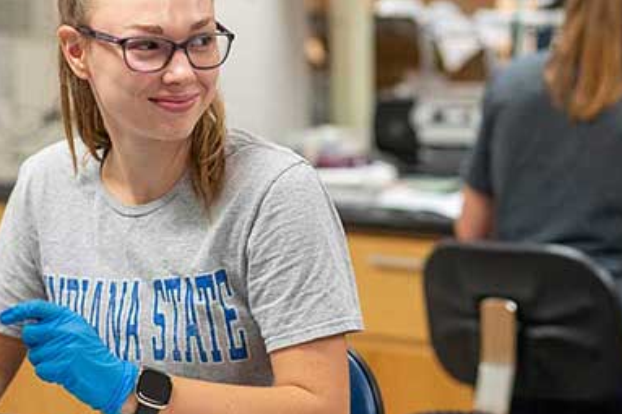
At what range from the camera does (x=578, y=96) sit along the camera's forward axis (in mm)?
4424

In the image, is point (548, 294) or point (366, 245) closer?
point (548, 294)

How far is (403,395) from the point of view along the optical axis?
525 centimetres

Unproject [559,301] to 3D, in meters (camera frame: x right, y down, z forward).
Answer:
(0.41, 0.15, 4.12)

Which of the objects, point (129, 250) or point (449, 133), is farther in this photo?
point (449, 133)

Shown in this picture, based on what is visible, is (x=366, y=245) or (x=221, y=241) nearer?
(x=221, y=241)

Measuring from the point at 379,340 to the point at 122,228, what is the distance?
7.70 ft

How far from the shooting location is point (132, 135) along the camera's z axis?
2.98 metres

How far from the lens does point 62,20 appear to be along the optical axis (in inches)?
120

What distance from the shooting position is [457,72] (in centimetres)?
632

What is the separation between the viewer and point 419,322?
17.2 feet

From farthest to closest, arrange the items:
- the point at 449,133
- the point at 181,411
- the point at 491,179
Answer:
the point at 449,133 > the point at 491,179 > the point at 181,411

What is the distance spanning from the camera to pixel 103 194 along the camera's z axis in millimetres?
3068

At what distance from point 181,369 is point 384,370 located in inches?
92.5

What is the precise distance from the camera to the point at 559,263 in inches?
159

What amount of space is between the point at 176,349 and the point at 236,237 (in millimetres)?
153

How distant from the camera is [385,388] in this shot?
5.23m

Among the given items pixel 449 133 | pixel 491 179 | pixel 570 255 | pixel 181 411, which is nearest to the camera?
pixel 181 411

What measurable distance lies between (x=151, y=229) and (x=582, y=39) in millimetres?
1680

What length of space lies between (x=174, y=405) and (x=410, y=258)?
2.53 metres

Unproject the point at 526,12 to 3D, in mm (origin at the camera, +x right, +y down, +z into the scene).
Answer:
(529, -477, 6171)

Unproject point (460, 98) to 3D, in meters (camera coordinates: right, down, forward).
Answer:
(0.36, -0.26, 6.02)

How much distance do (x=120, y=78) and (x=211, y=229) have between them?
204mm
